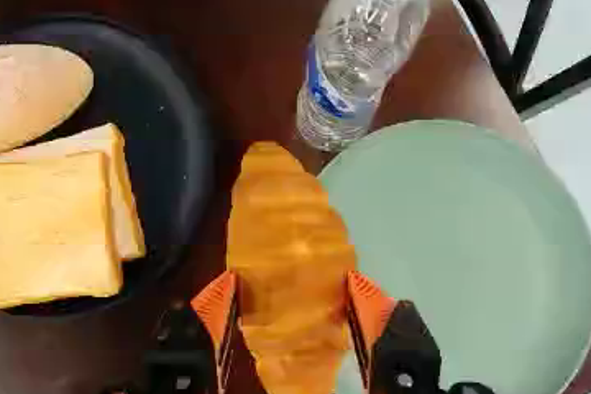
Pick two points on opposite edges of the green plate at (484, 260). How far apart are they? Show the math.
Physical span ≈ 24.6 cm
Edges: (390, 127), (569, 378)
Apparent span = √((569 - 390)² + (378 - 127)²) = 308 px
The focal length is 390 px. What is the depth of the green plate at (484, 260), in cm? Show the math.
Distance = focal length · physical span / apparent span = 390 · 24.6 / 308 = 31.1 cm
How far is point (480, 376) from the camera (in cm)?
31.5
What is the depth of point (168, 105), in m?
0.337
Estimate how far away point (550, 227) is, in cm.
32.9
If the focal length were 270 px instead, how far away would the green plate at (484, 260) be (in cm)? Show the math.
Distance = focal length · physical span / apparent span = 270 · 24.6 / 308 = 21.6 cm
